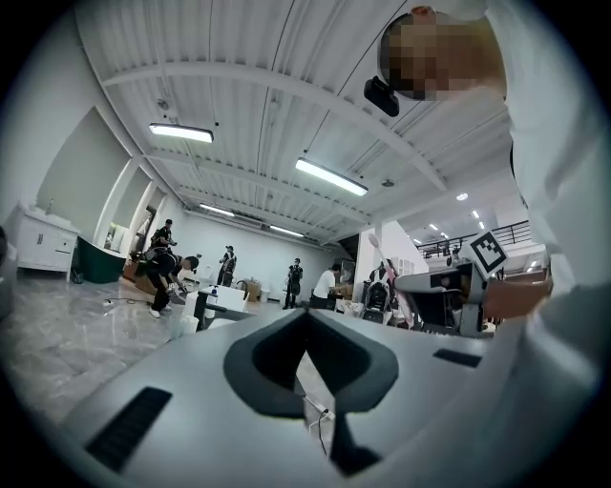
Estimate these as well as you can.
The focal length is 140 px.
What's the range from the camera to the surface at (241, 158) (meters)? Return JSON.
=> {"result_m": 2.33}
What's the range from the camera to the surface at (352, 217) (meters)? Return JSON.
=> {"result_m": 3.30}
What's the range from the camera to the surface at (212, 222) (meters)? Return JSON.
=> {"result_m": 4.48}
What's the range from the camera to the surface at (359, 249) (meters)? Return JSON.
=> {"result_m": 3.90}
